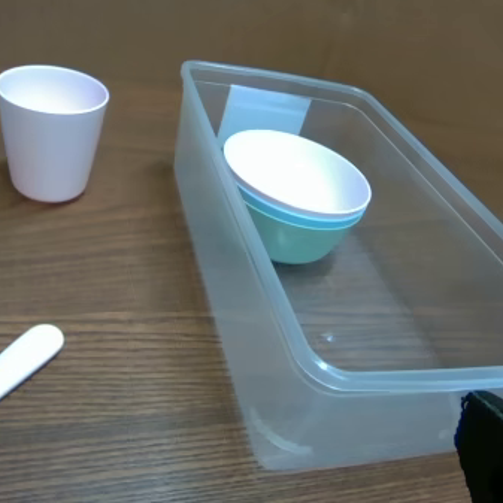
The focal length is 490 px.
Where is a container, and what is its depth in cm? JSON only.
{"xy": [429, 315], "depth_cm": 36.2}
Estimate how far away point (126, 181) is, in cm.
42.5
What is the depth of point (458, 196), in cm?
34.0
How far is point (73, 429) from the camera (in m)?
0.244
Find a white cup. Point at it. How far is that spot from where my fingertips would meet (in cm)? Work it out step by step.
Where the fingertips would meet: pixel (219, 407), depth ~ 9.5 cm
White cup: pixel (51, 99), depth ~ 37.1 cm
Ahead = object depth - fingertip depth = 37.1 - 9.5 = 27.6 cm
Right of the fingertips ~ -13.2 cm
Down from the fingertips ~ -13.9 cm
Distance = sqrt(ahead**2 + right**2 + down**2) = sqrt(27.6**2 + (-13.2)**2 + (-13.9)**2) = 33.6 cm
